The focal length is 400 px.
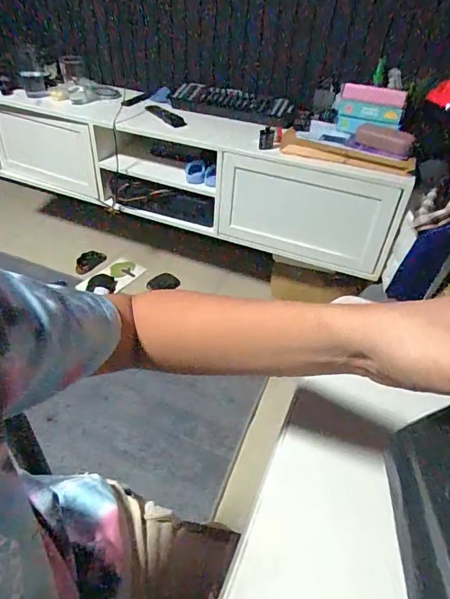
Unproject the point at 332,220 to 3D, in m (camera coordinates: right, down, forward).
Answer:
(0.338, -0.249, 1.256)

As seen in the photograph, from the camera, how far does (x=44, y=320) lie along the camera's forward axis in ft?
0.906

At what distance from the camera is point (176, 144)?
4.332 feet

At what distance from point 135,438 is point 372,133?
3.733 feet

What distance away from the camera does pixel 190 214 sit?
144.2 cm

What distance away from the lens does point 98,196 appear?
5.136 feet

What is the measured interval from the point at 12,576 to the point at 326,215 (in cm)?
117.1

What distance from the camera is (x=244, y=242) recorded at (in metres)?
1.418

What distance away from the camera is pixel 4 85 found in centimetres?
141.1

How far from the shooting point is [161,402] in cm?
127.7

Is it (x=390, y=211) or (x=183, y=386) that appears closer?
(x=390, y=211)

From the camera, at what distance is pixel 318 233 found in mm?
1292

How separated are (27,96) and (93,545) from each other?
150.6 centimetres

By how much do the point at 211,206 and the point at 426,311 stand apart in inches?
47.75

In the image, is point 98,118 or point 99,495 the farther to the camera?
point 98,118

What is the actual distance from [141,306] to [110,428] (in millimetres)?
941

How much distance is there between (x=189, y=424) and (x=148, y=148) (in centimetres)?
92.9

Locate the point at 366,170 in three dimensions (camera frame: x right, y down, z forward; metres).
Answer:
(0.406, -0.372, 1.139)

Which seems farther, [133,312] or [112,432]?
[112,432]

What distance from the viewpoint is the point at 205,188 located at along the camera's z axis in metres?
1.365

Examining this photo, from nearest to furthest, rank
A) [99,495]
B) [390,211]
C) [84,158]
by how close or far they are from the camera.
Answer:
[99,495]
[390,211]
[84,158]

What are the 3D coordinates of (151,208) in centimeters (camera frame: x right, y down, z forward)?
(-27.5, -34.5, 149.5)

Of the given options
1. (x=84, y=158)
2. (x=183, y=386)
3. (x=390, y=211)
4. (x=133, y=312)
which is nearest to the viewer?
(x=133, y=312)
